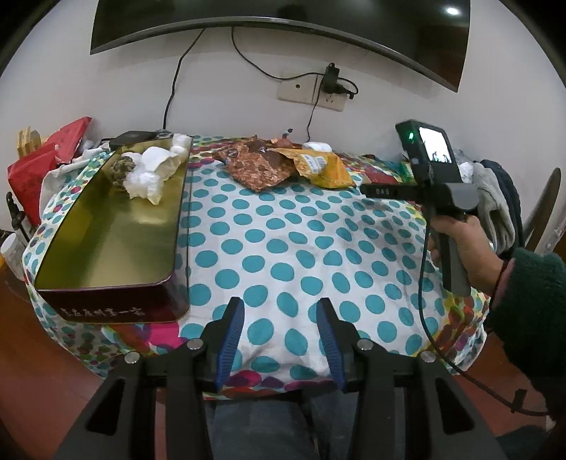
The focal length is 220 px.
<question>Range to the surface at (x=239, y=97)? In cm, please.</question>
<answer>about 45.8 centimetres</answer>
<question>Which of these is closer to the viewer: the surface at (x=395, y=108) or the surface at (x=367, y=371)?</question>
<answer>the surface at (x=367, y=371)</answer>
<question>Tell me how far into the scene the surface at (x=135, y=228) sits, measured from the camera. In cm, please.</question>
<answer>about 23.7 centimetres</answer>
